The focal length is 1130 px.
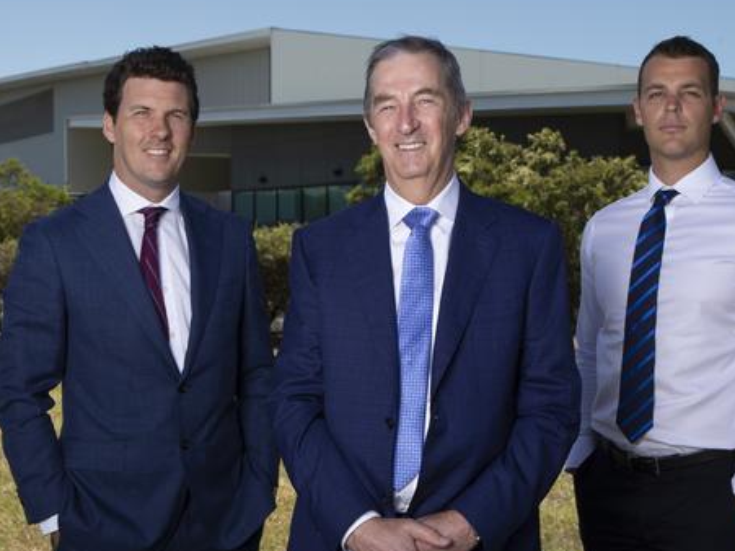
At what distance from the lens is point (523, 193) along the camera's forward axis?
62.2 feet

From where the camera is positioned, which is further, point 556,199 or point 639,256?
point 556,199

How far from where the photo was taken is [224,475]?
341 centimetres

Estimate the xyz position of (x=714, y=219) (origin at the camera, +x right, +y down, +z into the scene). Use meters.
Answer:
(1.10, -0.18, 3.52)

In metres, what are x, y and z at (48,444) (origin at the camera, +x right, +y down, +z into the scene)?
(-0.91, 0.48, 3.28)

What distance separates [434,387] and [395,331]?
179 mm

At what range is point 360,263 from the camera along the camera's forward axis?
301 centimetres

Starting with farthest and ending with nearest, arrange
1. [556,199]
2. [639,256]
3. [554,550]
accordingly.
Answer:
[556,199]
[554,550]
[639,256]

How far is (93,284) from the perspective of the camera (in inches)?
132

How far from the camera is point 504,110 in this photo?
25530 mm

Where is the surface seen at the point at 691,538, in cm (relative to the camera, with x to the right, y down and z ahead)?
(98, 80, 337)

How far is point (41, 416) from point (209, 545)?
2.03ft

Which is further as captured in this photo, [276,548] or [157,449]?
[276,548]

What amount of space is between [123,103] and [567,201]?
16.5 metres

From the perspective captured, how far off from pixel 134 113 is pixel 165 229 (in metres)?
0.36

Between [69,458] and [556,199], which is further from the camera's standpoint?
[556,199]

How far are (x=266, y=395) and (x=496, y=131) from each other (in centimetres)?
2568

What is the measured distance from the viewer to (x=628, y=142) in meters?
27.6

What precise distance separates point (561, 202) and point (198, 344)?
16.4 metres

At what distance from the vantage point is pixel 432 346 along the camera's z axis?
2937 millimetres

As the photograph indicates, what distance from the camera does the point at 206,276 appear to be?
3424mm

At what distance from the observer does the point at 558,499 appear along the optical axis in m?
7.83

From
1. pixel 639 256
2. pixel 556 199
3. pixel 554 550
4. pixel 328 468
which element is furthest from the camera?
pixel 556 199
